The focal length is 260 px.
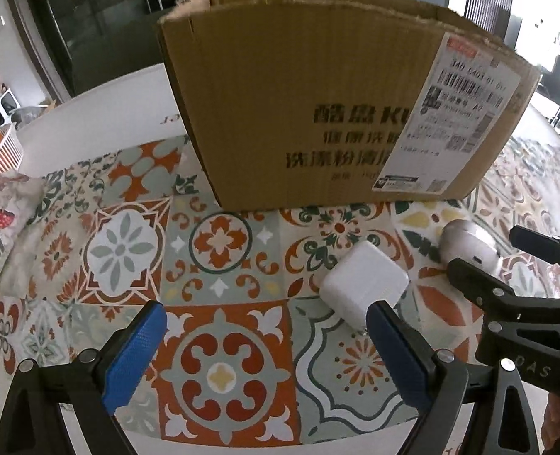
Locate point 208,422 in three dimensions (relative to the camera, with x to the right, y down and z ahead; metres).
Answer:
(-0.043, 0.124, 0.123)

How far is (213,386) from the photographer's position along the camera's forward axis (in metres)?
0.136

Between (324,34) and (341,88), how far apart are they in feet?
0.100

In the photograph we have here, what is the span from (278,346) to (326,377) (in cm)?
3.7

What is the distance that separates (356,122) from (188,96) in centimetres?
8.8

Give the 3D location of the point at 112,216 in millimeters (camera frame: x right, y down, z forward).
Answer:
(-160, -11, 207)

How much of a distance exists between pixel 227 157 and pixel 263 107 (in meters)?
0.041

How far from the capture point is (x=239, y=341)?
0.152m

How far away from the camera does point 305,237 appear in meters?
0.190

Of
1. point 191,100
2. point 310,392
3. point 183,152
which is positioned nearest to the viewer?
point 191,100

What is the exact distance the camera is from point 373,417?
0.121 meters

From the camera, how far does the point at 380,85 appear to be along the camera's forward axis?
0.348ft

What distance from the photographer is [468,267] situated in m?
0.121

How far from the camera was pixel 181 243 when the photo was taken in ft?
0.624

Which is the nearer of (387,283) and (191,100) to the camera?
(191,100)

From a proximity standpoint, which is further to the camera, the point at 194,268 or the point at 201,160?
the point at 194,268

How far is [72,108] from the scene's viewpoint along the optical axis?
36.8cm
